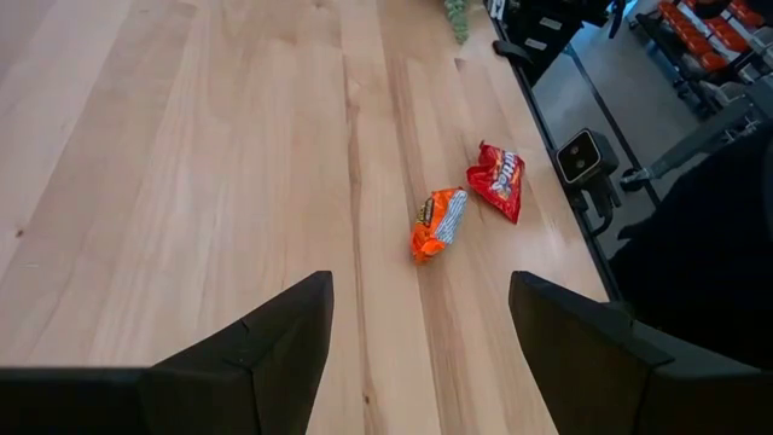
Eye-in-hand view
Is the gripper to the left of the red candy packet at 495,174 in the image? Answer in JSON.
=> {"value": true}
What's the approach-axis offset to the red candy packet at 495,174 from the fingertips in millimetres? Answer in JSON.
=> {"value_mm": 256}
